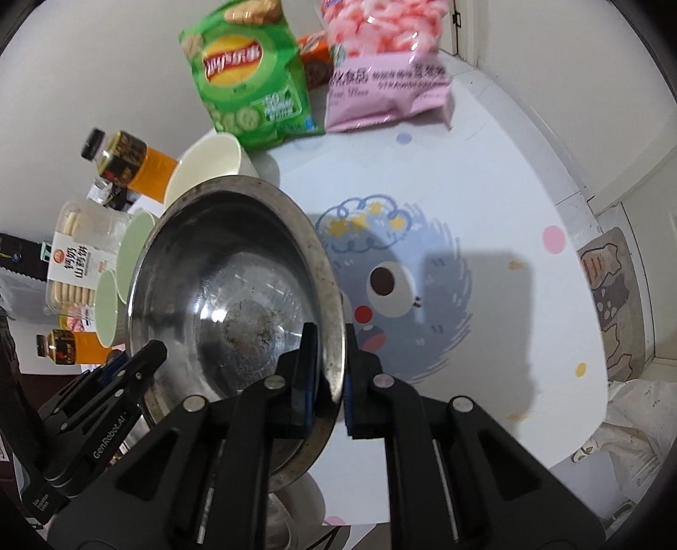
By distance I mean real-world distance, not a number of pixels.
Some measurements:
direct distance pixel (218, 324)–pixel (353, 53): 10.4 inches
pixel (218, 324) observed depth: 6.9 inches
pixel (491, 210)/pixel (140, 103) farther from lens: pixel (140, 103)
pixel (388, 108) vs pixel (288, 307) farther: pixel (388, 108)
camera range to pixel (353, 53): 7.3 inches
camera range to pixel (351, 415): 2.7 inches
